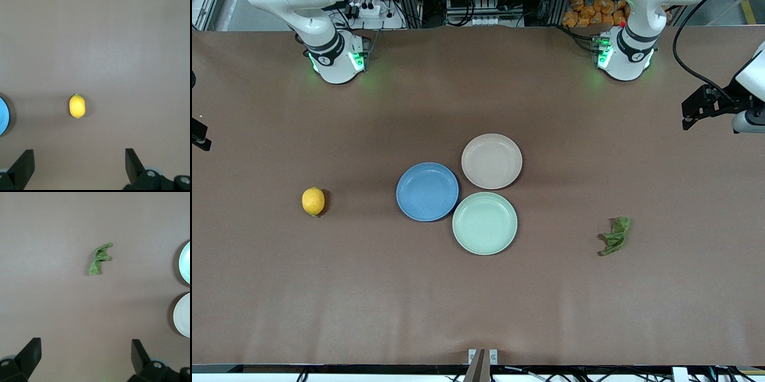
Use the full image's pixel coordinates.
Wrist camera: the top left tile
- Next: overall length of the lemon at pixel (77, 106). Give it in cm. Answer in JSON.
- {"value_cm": 9}
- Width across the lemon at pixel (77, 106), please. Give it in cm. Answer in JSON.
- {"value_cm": 6}
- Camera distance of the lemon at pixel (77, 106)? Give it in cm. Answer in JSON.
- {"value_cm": 56}
